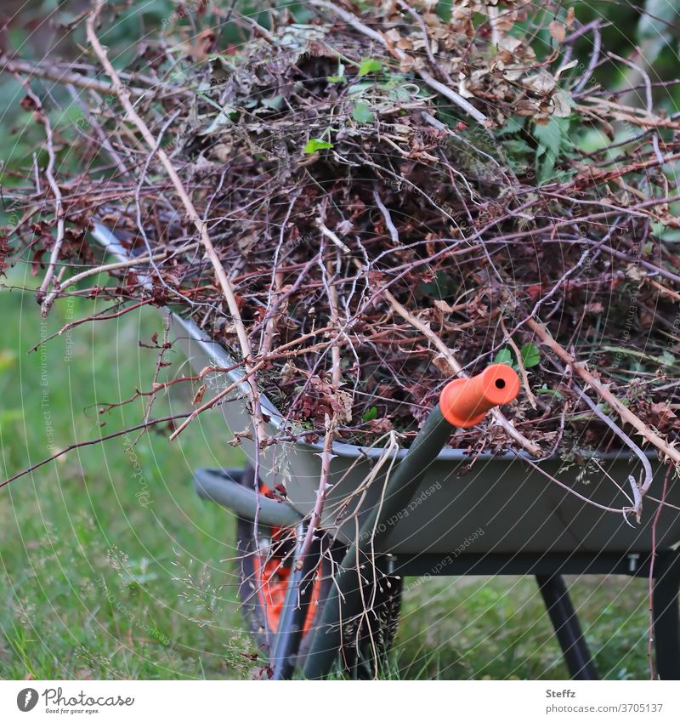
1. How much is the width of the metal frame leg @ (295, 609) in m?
0.03 m
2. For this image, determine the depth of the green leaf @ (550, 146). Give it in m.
1.45 m
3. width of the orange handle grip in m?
0.04 m
